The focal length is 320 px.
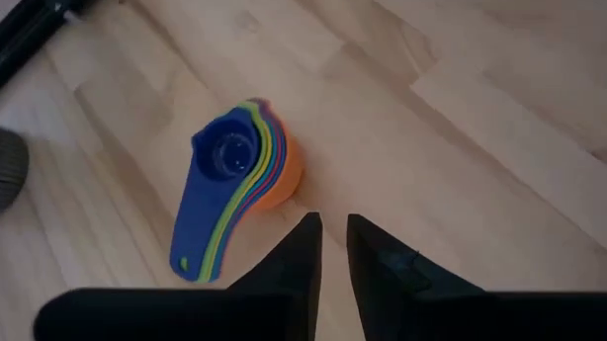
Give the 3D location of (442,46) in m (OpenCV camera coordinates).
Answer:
(0.123, -0.109, 0.280)

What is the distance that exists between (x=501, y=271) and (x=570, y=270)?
0.140 feet

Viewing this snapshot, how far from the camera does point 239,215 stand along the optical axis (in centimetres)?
23.6

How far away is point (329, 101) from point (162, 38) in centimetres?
23.8

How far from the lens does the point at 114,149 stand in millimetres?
374

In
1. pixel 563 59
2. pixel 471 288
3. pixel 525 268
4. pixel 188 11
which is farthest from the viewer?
pixel 188 11

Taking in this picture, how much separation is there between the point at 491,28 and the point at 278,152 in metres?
0.213

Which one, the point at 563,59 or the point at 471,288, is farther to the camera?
the point at 563,59

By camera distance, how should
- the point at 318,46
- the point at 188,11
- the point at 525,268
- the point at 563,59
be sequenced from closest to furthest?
the point at 525,268
the point at 563,59
the point at 318,46
the point at 188,11

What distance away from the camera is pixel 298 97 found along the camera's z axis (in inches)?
12.34

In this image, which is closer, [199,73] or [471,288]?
[471,288]

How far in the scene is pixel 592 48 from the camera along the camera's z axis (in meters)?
0.241

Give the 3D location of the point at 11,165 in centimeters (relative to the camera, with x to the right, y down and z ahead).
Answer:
(-35.5, -0.6, 39.4)

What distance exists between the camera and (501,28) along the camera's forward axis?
0.267m

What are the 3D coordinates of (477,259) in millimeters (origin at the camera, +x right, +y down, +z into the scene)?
(129, 66, 231)

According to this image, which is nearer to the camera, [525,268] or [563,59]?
[525,268]

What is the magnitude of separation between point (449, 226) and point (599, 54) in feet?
0.572

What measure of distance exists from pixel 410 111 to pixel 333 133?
0.229 ft

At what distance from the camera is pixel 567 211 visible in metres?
0.221

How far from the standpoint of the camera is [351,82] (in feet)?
0.981

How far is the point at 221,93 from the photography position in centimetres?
34.4

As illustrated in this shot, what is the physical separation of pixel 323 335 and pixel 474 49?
26.9cm

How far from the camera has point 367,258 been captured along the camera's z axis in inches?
3.22
